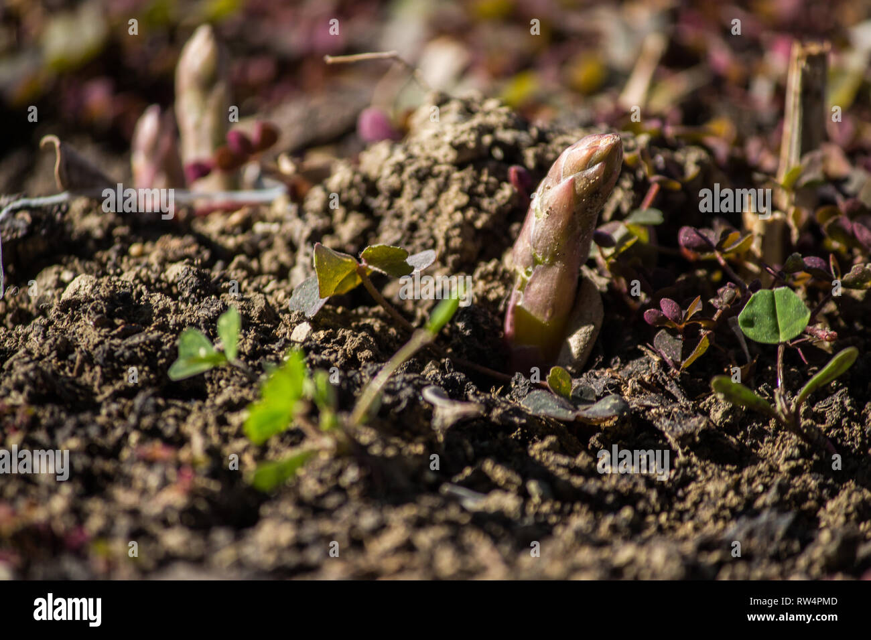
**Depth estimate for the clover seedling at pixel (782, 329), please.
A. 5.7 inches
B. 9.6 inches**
B.

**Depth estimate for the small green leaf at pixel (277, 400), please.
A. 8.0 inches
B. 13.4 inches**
A.

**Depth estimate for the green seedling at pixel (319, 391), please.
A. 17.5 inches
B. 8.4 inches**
B.

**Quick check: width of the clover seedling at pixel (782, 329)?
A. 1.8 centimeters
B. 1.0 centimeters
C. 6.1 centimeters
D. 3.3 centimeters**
D.

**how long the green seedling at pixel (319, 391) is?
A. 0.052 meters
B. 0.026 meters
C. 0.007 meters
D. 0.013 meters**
A.

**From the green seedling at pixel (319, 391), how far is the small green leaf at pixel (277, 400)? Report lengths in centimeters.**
1.1 centimeters

